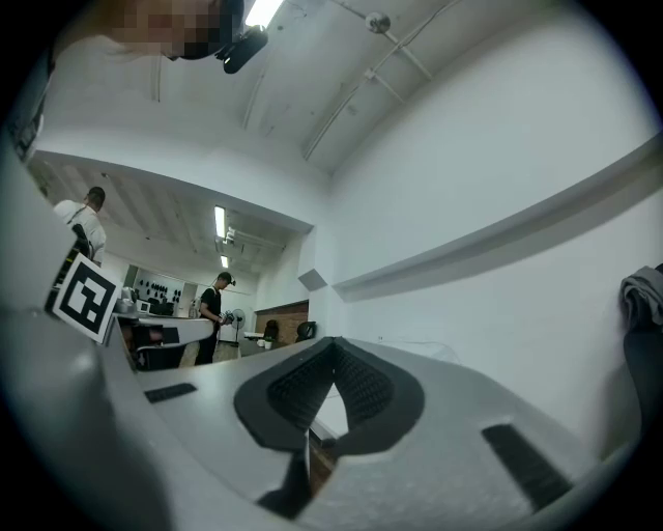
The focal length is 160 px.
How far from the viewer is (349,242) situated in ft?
4.374

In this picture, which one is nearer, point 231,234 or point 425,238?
point 425,238

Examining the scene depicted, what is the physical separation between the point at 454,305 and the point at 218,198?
6.610 feet

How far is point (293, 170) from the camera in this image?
5.648 feet

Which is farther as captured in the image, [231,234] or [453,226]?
[231,234]

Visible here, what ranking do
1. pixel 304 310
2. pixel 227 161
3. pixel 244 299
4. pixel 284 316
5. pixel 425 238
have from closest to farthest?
pixel 425 238 < pixel 227 161 < pixel 304 310 < pixel 284 316 < pixel 244 299

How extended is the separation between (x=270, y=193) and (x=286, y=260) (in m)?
1.860

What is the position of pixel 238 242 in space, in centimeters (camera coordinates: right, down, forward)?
(-228.6, -44.9, 346.8)

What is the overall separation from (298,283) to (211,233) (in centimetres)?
388.3

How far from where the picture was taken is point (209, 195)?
3.979 ft

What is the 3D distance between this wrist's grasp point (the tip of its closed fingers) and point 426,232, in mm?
826

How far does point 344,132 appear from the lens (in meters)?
1.503

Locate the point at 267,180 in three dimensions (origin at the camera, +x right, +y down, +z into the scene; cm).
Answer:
(-68.5, -84.2, 148.2)

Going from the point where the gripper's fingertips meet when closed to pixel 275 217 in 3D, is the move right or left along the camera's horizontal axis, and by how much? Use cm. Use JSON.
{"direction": "left", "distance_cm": 58.9}

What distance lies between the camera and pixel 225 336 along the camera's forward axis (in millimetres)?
4936

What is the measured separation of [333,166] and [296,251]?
1506 mm

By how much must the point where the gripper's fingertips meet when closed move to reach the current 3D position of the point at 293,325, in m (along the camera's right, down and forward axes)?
(-0.632, 1.008, 2.316)

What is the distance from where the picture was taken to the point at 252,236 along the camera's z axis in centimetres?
319.3

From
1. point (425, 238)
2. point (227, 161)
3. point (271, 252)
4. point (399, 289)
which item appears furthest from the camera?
point (271, 252)

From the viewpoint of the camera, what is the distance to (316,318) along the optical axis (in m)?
1.443

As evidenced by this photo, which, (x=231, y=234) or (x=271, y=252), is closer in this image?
(x=231, y=234)

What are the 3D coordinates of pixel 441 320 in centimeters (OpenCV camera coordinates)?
(58.0, 32.1, 70.3)

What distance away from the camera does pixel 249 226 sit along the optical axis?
3398 millimetres

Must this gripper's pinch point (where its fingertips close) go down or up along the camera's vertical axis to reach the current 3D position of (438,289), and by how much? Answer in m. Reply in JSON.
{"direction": "down", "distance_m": 0.109}

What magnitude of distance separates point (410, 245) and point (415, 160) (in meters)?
0.611

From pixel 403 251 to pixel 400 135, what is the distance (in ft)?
3.404

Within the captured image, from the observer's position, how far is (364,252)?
1132mm
